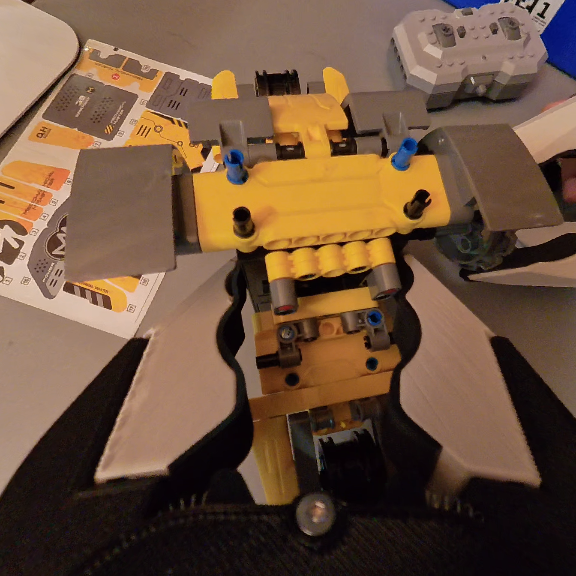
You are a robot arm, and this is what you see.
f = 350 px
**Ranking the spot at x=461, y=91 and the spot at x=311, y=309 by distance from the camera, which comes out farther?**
The farther one is the spot at x=461, y=91.

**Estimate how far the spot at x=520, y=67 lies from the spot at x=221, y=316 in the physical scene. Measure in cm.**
They're about 27 cm apart.

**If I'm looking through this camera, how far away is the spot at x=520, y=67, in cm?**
Approximately 22 cm.

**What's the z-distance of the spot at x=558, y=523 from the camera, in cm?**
I'd say 5 cm.

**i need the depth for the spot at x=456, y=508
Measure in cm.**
About 6 cm.

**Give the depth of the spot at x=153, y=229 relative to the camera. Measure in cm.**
I'd estimate 9 cm.

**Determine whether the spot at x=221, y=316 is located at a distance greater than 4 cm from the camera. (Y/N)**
Y

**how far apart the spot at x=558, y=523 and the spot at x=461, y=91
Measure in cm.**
My estimate is 27 cm.

